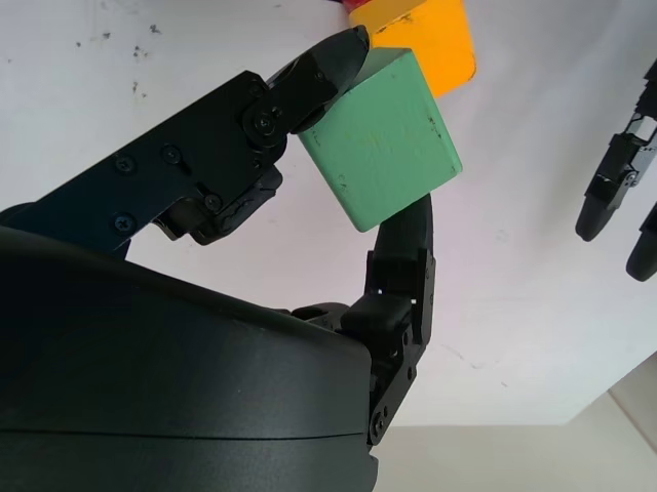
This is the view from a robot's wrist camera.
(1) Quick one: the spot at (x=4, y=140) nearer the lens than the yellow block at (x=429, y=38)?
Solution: Nope
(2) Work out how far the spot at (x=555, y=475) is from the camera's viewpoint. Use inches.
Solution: It's roughly 30.2 in from the lens.
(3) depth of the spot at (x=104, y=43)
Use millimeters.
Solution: It's 257 mm away.
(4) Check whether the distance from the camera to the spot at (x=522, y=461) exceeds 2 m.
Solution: Nope
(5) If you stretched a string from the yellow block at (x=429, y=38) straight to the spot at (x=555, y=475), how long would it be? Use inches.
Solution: 34.4 in or so.
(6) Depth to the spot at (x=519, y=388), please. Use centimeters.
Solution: Maybe 68.9 cm.
